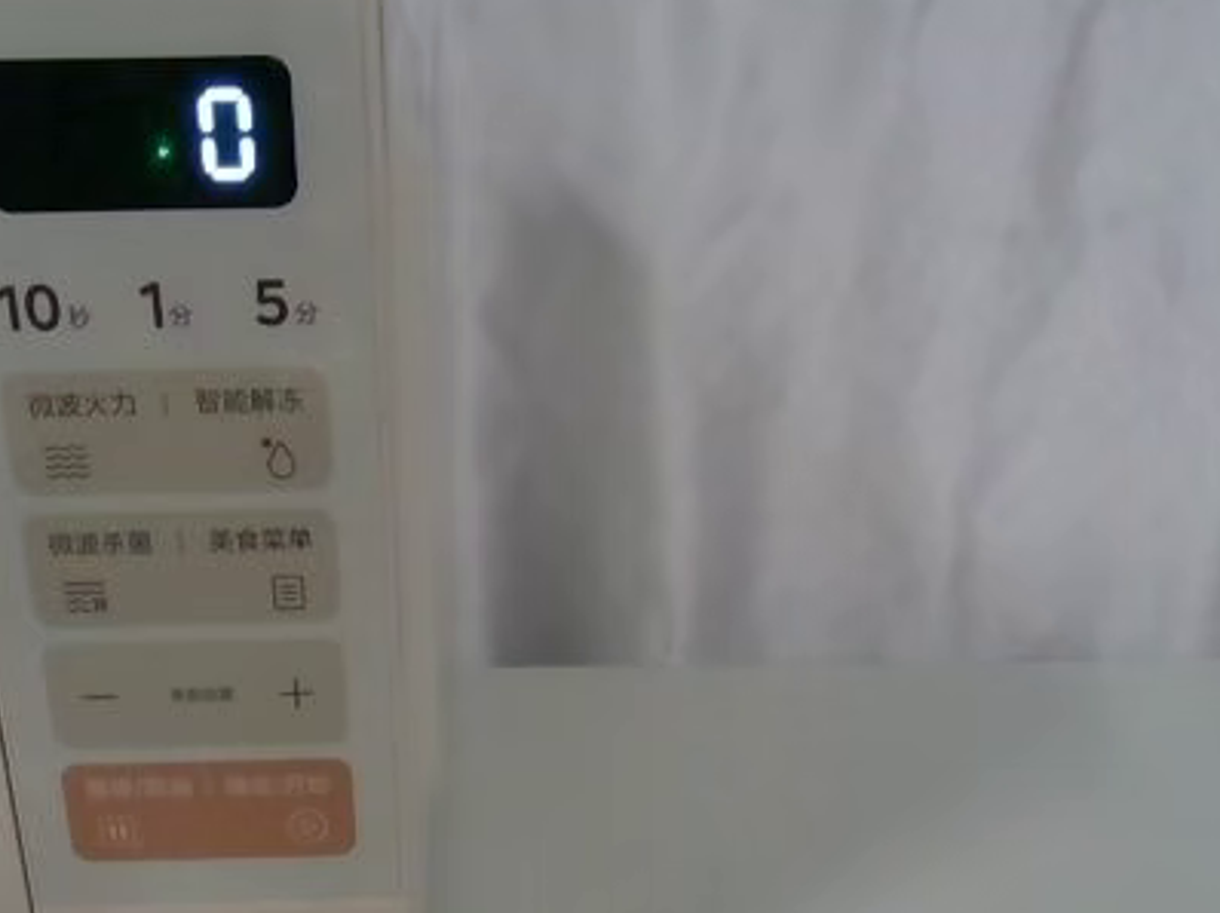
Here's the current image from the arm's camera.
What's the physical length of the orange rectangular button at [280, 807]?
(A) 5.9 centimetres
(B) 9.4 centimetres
A
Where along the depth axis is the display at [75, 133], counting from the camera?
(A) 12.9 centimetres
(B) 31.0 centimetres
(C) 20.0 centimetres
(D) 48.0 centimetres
C
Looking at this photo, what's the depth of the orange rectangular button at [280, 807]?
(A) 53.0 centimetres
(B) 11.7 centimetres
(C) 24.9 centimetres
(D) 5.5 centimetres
C
